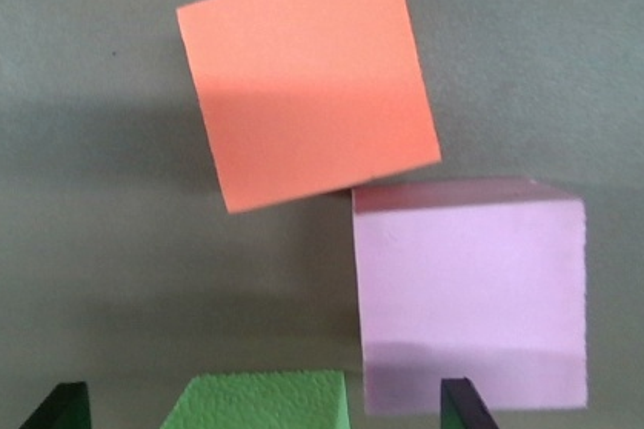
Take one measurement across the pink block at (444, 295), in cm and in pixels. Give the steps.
Physical size ≈ 6.1 cm
Opposite edges: (361, 298), (585, 291)
Size in the image = √((585 - 361)² + (298 - 291)²) = 224 px
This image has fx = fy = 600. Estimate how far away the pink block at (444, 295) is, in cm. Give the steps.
Distance from the camera = focal length · physical size / size in the image = 600 · 6.1 / 224 = 16.3 cm
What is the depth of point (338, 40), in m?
0.159
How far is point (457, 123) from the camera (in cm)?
21.6
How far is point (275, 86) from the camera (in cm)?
16.2
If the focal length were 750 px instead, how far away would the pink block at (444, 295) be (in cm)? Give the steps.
Distance from the camera = focal length · physical size / size in the image = 750 · 6.1 / 224 = 20.4 cm
